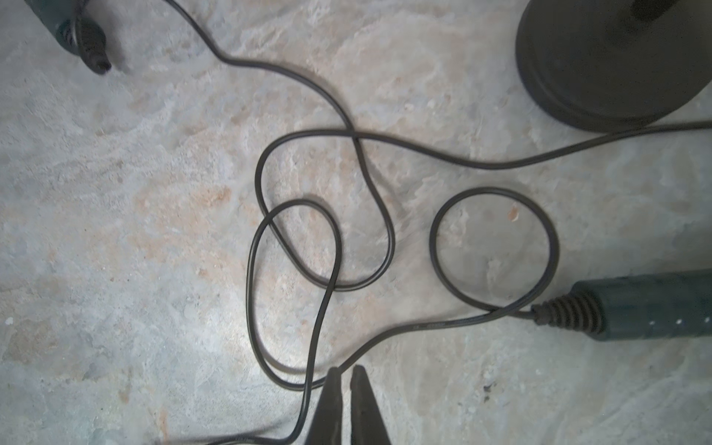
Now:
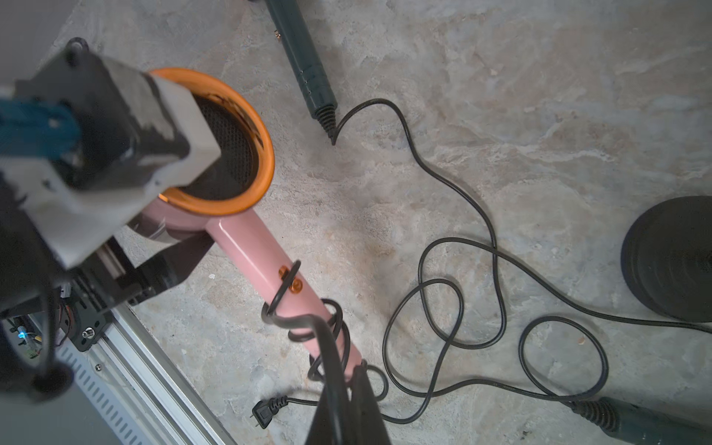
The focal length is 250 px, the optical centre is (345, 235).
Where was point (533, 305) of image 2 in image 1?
[431, 190]
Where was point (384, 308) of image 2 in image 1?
[238, 276]
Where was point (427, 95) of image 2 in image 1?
out of view
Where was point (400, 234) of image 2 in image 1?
[230, 163]
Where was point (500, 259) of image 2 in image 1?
[365, 144]
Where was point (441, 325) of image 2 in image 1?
[319, 269]
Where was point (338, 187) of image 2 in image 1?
[136, 135]
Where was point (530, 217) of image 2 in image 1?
[386, 72]
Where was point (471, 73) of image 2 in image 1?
out of view
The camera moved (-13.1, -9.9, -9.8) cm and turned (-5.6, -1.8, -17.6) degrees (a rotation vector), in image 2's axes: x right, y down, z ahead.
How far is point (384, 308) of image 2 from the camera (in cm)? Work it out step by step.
Match in image 1: (238, 276)
Lens distortion: small
With the camera's turn undone = (238, 276) rotated by (5.6, 1.8, 17.6) degrees = (244, 219)
Shift in x = 244 − 384 = -140 px
Pixels from centre = 244 − 345 = -101 px
Depth = (focal length × move right − pixels from centre × move ahead) ÷ shift = (250 × (-13.1) − (-101) × (-9.8)) ÷ (-140) = (-3275 − 989.8) ÷ (-140) = -4264.8 ÷ (-140) = 30.5 cm
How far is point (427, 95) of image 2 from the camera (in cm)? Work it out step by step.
Match in image 1: out of view, so can't triangulate
Estimated depth ≈ 29.3 cm
